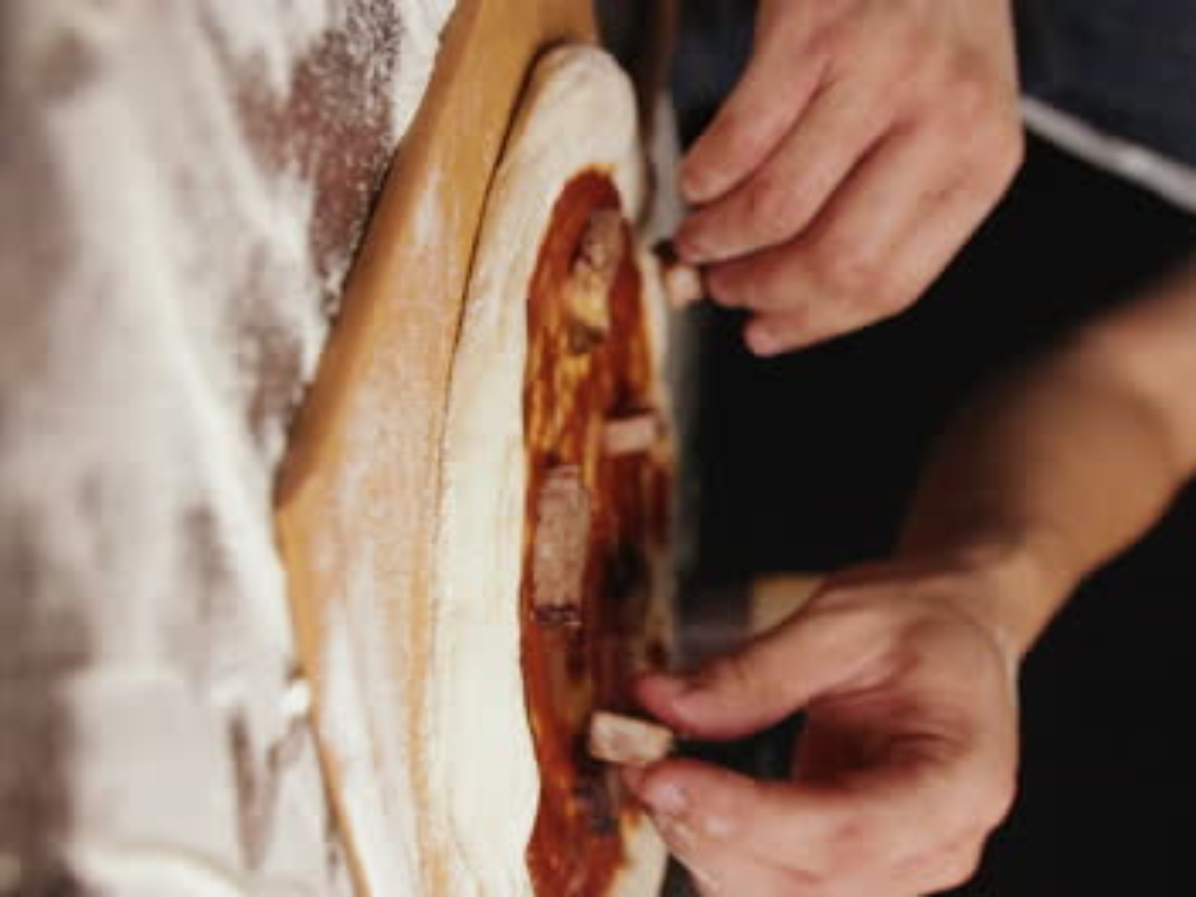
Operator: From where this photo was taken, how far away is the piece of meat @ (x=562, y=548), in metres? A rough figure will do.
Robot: 0.57 metres.
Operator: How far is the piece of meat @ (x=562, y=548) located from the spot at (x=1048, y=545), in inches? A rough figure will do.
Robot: 9 inches.
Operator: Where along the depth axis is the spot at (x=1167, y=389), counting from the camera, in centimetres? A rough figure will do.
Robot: 82 centimetres.
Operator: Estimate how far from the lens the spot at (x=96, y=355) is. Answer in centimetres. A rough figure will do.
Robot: 42 centimetres.
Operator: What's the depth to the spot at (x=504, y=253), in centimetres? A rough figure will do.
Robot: 55 centimetres.
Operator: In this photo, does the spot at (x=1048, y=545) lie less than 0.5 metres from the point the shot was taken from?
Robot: Nope.
